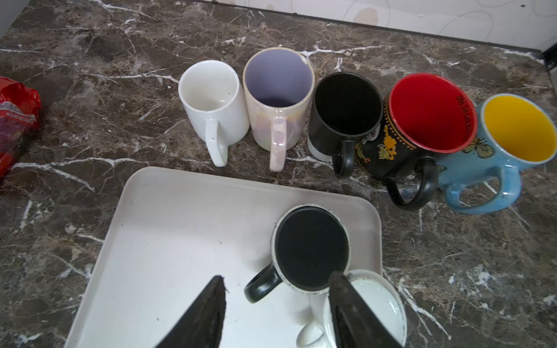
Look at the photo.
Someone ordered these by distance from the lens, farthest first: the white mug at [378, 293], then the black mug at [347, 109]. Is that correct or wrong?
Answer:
Wrong.
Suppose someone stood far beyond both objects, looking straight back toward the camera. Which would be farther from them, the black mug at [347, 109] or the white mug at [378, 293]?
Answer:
The white mug.
